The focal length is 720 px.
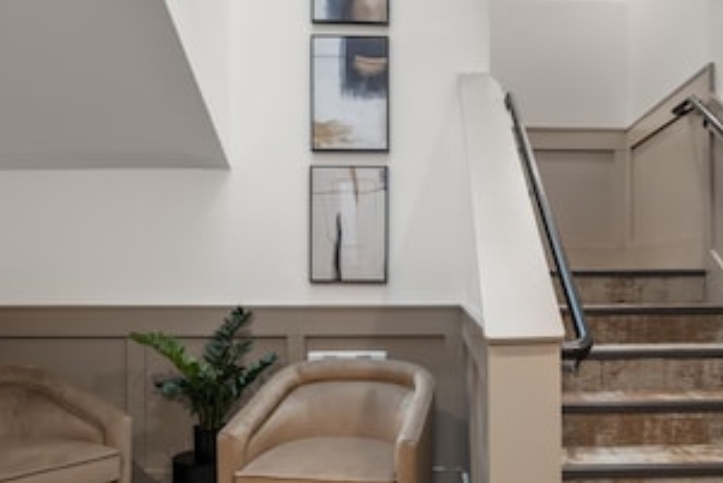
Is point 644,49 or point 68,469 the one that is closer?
point 68,469

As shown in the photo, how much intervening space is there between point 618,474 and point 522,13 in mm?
3640

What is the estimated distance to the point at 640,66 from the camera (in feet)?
15.5

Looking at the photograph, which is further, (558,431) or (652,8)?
(652,8)

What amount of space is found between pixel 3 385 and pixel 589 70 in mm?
3984

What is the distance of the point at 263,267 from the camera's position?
13.1ft

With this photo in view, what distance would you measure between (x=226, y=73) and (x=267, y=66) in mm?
218

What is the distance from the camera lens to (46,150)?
402cm

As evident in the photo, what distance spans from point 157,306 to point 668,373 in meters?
2.62

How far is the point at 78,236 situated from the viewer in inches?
163

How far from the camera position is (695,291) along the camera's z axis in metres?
3.47

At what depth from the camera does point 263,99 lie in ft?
13.2

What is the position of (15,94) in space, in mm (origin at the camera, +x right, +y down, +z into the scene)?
(-1559, -664, 3680)

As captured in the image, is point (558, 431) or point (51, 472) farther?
point (51, 472)

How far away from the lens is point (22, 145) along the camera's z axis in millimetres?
3990

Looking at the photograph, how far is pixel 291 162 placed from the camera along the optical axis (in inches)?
158

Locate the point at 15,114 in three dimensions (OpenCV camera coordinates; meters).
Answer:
(-1.61, -0.59, 3.79)

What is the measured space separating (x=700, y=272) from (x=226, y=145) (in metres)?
2.54

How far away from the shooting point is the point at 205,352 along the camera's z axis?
364 centimetres

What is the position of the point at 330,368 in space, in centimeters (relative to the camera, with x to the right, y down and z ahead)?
(-13, 62, 351)

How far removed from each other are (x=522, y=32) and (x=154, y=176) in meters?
2.67

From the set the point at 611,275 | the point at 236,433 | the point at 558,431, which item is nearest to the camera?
the point at 558,431

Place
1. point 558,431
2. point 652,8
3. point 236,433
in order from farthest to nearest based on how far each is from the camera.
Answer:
point 652,8
point 236,433
point 558,431
